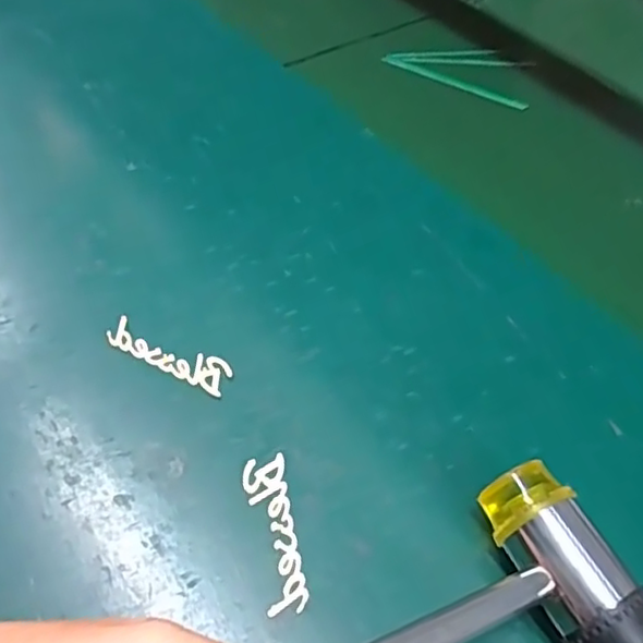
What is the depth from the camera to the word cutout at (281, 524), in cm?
27.7
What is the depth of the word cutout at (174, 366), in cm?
32.7
